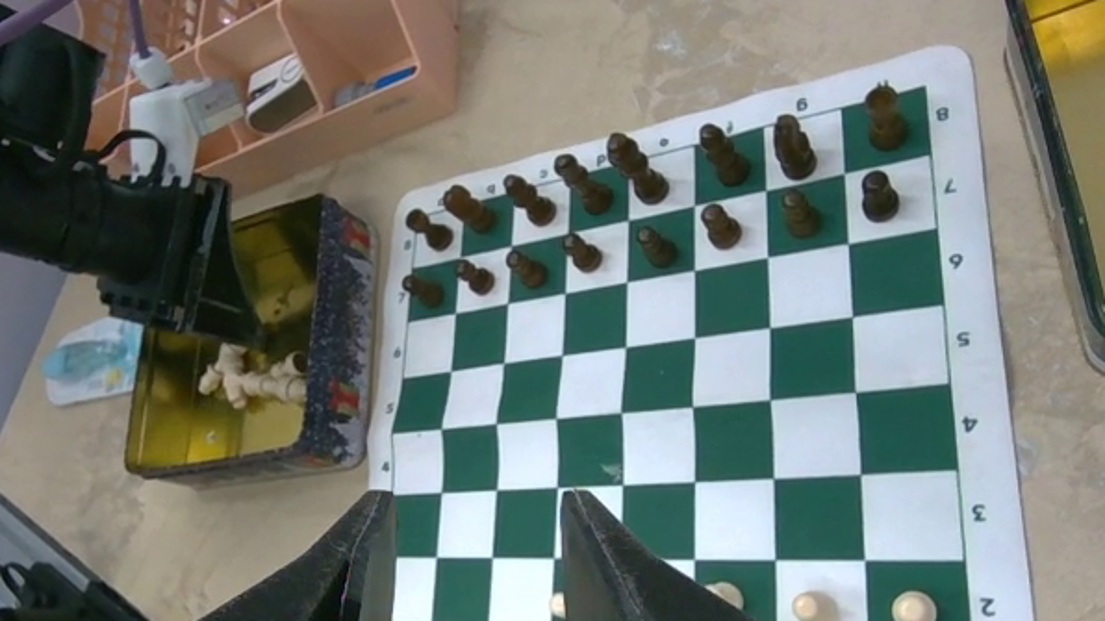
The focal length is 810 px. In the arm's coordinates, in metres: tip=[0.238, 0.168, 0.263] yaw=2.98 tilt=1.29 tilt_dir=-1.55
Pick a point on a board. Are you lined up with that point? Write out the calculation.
Board: pixel (751, 388)
Where the gripper would land if lowered straight down: (796, 612)
Gap right in the image ≈ -0.007 m
Gap up in the image ≈ 0.104 m
Image right, in the arm's axes = (cos(yaw), sin(yaw)) = (cos(2.98), sin(2.98)) = (-0.987, 0.161)
Image up, in the arm's axes = (-sin(yaw), cos(yaw)) = (-0.161, -0.987)
Move = gap right × image right + gap up × image up = -0.007 × (-0.987, 0.161) + 0.104 × (-0.161, -0.987) = (-0.010, -0.104) m
Target = tip + move = (0.238, 0.168) + (-0.010, -0.104) = (0.228, 0.064) m
Length of the move = √((-0.010)² + (-0.104)²) = 0.104 m
Lined up (within 0.02 m)? 0.104 ≥ 0.02, so no
